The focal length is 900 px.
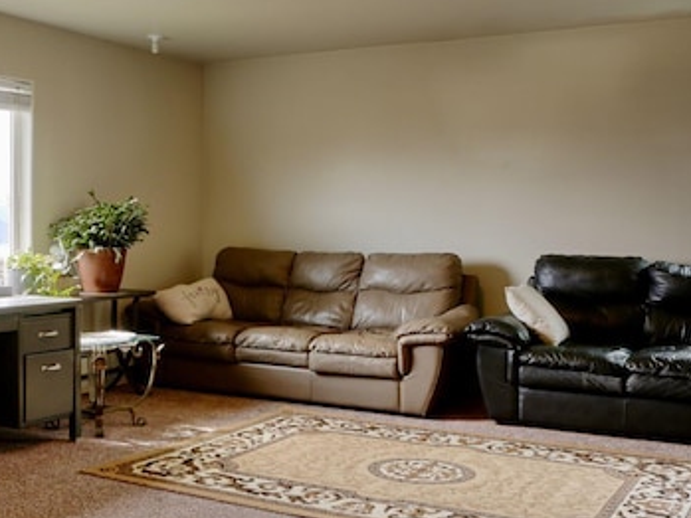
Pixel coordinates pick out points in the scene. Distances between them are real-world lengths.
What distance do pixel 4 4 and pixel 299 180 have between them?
2.64 metres

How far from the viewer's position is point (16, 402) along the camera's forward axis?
174 inches

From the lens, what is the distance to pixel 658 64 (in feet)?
19.2

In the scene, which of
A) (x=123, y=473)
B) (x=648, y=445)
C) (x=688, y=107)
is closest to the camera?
(x=123, y=473)

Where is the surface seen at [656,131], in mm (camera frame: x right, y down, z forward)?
(1978, -817, 5882)

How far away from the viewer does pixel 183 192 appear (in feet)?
23.5

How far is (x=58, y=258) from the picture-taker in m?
5.81

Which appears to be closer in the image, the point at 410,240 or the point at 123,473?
the point at 123,473

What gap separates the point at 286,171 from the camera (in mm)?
7095

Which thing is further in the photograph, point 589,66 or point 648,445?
point 589,66

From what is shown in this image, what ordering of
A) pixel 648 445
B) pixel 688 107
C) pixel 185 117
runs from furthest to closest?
pixel 185 117
pixel 688 107
pixel 648 445

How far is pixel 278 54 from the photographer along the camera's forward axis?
6989 mm

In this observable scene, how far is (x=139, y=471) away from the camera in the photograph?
4.12 meters

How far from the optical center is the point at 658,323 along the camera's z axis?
5.49 meters

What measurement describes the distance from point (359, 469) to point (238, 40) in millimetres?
3418

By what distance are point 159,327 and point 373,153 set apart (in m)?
2.03

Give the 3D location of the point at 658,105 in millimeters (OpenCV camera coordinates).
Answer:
(1985, -978, 5865)

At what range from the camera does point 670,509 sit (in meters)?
3.77

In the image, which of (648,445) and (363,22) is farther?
(363,22)

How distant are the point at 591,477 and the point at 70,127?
3.93 metres

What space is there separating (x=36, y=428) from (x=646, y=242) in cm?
394

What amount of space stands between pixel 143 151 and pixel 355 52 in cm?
176

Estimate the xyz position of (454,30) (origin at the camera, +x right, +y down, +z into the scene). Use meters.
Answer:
(0.73, -1.54, 6.10)
